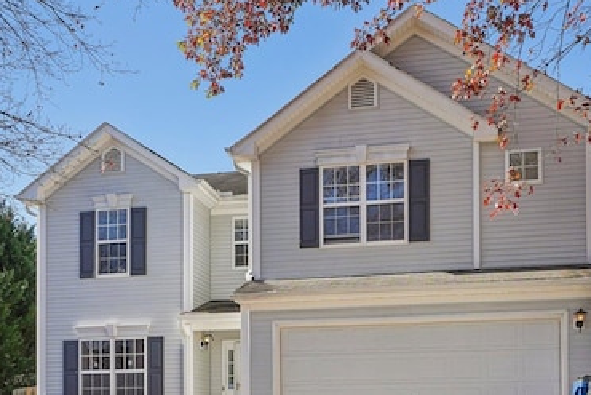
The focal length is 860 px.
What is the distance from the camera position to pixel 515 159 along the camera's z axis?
48.8 feet

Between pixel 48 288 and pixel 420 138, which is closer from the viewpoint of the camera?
pixel 420 138

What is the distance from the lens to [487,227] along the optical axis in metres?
14.7

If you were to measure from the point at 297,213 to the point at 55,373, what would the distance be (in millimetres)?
7210

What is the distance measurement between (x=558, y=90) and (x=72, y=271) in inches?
437

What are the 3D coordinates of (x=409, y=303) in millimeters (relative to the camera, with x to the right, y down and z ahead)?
(1951, 1797, 14570)

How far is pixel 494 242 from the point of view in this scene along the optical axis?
1470 cm

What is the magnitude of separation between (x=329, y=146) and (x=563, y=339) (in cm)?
534

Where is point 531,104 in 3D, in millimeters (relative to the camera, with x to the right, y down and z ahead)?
(4162, -1637, 14938)

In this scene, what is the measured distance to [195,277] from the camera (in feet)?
61.4

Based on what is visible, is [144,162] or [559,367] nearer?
[559,367]

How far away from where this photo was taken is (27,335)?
24.5 m

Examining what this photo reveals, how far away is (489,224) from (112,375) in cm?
895

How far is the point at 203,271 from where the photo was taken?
19.3 m

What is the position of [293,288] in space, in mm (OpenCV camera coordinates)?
(-38, 1598, 15094)

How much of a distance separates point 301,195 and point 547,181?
174 inches

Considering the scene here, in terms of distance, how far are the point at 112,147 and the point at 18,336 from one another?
7.22 m

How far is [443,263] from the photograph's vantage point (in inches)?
587

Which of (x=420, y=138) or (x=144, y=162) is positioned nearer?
(x=420, y=138)

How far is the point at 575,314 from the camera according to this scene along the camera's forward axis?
45.0 ft

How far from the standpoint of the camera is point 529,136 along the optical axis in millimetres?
14880
